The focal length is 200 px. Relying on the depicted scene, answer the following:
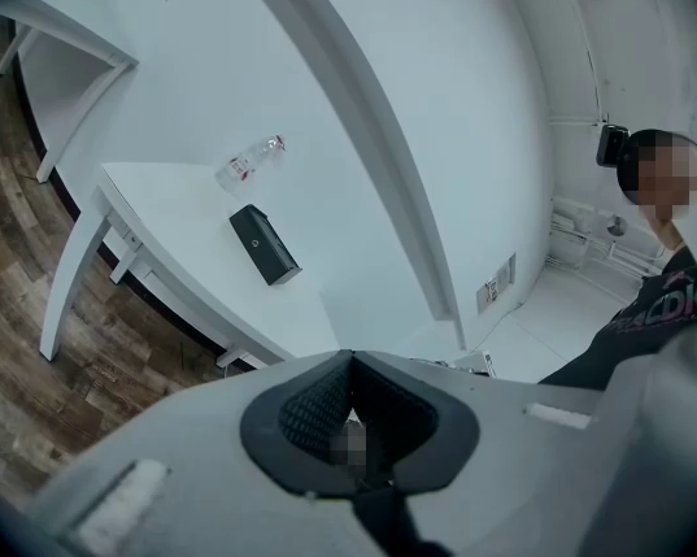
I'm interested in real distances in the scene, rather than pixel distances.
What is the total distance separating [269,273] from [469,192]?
1.11 metres

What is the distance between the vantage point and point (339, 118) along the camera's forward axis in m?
0.69

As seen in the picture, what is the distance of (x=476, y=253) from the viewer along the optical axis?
1208 mm

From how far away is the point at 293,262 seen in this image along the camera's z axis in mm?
615

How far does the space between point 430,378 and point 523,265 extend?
240.6 centimetres

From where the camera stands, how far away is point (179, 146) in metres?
0.52

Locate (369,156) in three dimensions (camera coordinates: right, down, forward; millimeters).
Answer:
(100, -570, 811)

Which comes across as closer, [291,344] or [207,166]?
[291,344]

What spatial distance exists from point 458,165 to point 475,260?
680 mm

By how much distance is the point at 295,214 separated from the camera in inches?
32.61

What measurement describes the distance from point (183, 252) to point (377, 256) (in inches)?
36.88

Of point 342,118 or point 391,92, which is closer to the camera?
point 391,92

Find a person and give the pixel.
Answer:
(657, 304)

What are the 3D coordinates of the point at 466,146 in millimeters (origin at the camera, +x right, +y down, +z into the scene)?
(634, -688, 809)

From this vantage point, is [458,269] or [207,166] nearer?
[207,166]

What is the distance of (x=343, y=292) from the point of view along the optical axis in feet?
3.65

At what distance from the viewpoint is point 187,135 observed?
50.9 cm

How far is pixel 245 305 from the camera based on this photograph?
1.172 feet
